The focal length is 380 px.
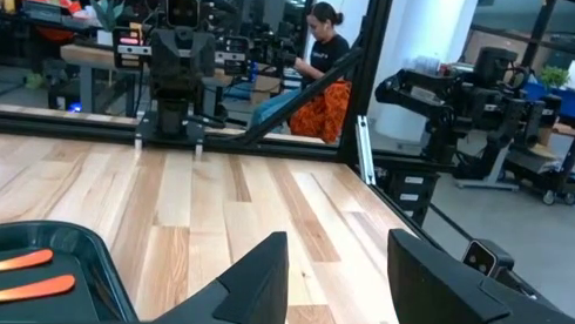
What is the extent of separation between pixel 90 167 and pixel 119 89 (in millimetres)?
2349

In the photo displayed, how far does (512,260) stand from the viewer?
39.7 cm

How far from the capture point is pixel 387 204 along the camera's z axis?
2.103 feet

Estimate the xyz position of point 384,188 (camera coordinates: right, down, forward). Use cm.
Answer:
(21.6, 5.9, 83.5)

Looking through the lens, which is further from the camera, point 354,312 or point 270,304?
point 354,312

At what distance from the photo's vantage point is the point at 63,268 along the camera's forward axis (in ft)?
1.153

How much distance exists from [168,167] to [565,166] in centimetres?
384.9

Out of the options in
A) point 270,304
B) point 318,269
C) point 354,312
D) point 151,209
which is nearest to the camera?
point 270,304

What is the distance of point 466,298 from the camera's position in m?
0.063

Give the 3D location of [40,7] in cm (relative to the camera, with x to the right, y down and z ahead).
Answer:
(-209.5, -130.8, 334.7)

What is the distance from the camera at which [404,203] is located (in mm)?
864

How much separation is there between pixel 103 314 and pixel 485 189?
12.980 feet

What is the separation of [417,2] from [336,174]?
3582 millimetres

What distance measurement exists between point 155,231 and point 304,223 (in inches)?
7.67

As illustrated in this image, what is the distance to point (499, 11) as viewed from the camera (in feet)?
13.307

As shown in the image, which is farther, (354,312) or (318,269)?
(318,269)

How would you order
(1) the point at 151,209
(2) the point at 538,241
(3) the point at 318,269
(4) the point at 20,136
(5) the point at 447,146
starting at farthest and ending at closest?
(2) the point at 538,241 → (5) the point at 447,146 → (4) the point at 20,136 → (1) the point at 151,209 → (3) the point at 318,269

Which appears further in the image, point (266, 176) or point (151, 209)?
point (266, 176)

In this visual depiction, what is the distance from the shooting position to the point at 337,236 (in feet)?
1.657

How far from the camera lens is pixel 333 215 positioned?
56.5 centimetres

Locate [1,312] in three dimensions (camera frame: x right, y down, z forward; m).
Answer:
(-0.220, 0.116, 0.293)

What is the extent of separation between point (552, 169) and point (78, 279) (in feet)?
13.568

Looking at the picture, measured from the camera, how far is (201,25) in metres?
0.578
